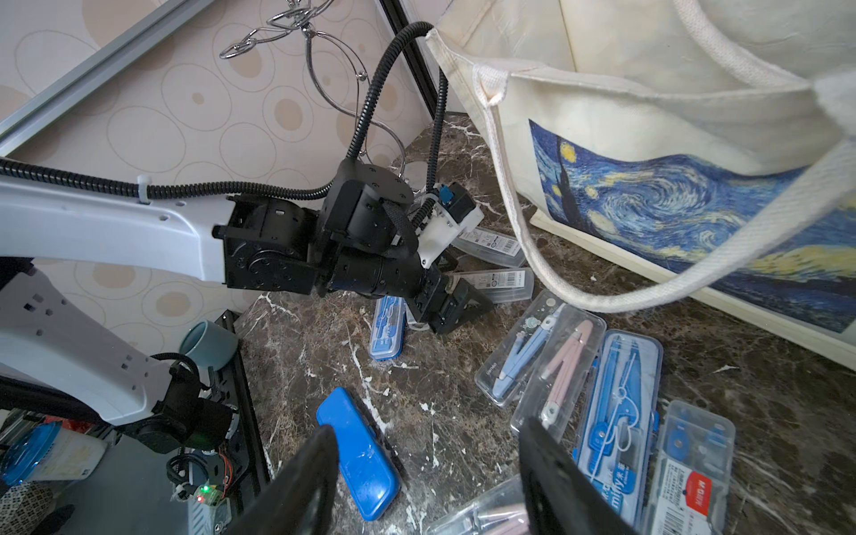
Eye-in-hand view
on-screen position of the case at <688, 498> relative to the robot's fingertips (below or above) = below
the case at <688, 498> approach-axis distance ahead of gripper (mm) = 63
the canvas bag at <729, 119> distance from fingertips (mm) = 185
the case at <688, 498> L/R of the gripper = right
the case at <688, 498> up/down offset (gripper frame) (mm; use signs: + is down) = 152
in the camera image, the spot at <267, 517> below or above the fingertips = below
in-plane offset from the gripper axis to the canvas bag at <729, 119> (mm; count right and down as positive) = 139, -83
